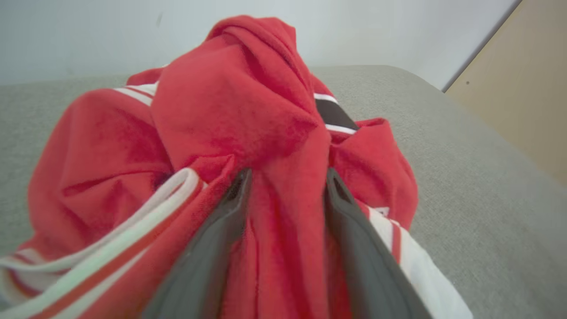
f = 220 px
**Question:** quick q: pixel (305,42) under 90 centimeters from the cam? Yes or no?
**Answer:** yes

